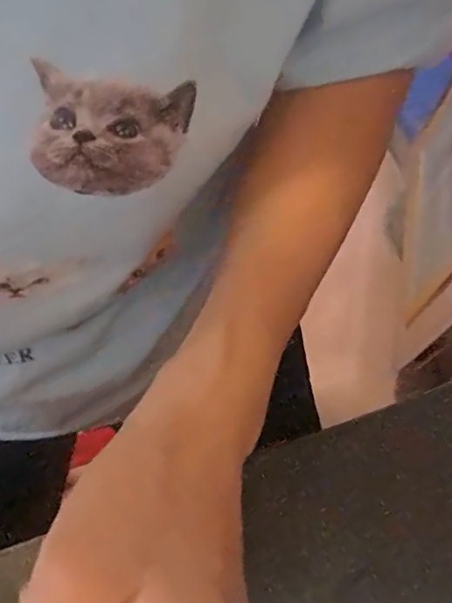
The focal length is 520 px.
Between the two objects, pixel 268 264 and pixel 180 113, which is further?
pixel 268 264

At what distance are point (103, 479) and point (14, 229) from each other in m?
0.101

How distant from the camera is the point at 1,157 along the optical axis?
18.0cm

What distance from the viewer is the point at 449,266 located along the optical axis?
0.848 meters

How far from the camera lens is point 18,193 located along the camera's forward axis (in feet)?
0.627

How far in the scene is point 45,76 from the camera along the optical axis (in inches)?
6.58

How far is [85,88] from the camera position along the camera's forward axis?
6.74 inches

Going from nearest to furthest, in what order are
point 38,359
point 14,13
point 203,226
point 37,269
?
point 14,13 → point 37,269 → point 203,226 → point 38,359

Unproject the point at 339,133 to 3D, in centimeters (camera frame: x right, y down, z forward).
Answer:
(5.3, -7.7, 23.7)

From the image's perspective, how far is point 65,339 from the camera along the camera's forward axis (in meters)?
0.299

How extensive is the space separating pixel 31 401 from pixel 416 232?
82.5cm

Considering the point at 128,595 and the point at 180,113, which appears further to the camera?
the point at 180,113

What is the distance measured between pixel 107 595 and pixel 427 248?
2.907ft

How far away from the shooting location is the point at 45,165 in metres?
0.184

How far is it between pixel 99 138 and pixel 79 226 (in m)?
0.040

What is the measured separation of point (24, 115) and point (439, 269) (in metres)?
0.823

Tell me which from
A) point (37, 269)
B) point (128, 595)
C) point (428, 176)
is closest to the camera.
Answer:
point (128, 595)

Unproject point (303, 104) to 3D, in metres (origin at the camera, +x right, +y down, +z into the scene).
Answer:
(0.036, -0.089, 0.234)

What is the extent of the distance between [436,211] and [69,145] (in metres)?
0.837

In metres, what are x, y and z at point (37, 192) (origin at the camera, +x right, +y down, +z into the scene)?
(-0.068, -0.040, 0.192)

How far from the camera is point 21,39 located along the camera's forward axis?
0.161m

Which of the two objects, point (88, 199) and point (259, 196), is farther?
point (259, 196)

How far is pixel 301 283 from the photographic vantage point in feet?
0.783
